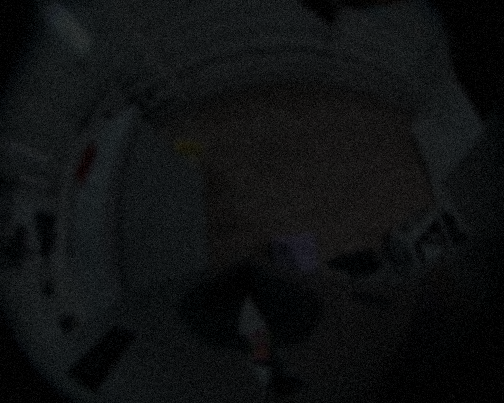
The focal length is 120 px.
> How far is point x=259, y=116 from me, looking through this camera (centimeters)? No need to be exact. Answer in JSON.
{"estimate_cm": 87}
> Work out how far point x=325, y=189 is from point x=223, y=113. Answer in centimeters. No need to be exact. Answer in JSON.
{"estimate_cm": 106}
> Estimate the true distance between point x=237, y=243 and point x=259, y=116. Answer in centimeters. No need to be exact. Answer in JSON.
{"estimate_cm": 99}
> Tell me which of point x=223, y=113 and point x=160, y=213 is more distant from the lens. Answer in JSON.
{"estimate": "point x=223, y=113"}
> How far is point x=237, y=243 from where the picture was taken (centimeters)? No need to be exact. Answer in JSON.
{"estimate_cm": 72}
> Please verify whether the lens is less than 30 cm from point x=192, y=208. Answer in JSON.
{"estimate": false}
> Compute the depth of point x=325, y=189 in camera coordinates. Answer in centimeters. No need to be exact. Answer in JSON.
{"estimate_cm": 70}
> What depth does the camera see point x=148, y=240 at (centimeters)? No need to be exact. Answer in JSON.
{"estimate_cm": 29}
